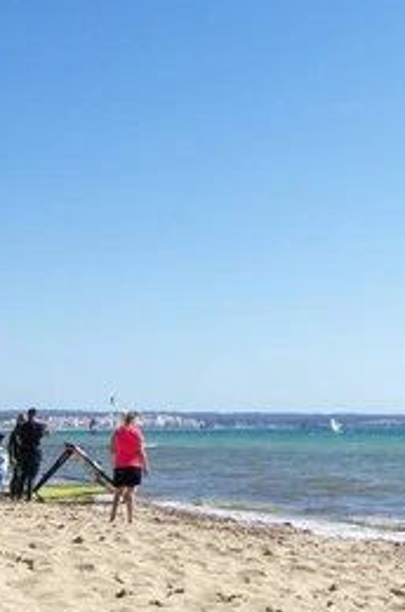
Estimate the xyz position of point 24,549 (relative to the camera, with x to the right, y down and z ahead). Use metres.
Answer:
(-1.47, 2.00, 9.49)

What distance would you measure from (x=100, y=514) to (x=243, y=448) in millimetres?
45921

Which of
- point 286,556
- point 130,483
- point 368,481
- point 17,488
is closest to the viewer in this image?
point 286,556

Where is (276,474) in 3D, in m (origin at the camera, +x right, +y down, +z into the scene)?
(2.31, 5.07, 33.62)

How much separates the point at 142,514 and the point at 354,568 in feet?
21.3

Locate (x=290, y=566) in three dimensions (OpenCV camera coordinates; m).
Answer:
(0.81, 2.32, 10.04)

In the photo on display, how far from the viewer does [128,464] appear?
45.7ft

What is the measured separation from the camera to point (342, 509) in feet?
70.2

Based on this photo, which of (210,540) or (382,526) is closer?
(210,540)

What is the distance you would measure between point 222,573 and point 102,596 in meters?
1.99

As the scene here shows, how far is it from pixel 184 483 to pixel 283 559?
17928 millimetres

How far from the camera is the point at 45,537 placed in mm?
10771

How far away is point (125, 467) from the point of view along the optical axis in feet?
45.6

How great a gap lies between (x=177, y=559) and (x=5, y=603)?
11.7 ft

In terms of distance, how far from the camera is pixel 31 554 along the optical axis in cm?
912

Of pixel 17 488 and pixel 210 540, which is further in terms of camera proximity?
pixel 17 488

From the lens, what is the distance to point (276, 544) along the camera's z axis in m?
13.3

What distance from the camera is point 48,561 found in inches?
344

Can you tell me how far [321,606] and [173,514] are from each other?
1055cm

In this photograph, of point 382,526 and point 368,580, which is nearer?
point 368,580

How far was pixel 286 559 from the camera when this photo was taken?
35.6 ft

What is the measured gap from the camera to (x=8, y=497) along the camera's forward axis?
55.9 feet

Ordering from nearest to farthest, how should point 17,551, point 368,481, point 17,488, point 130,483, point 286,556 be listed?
point 17,551 → point 286,556 → point 130,483 → point 17,488 → point 368,481
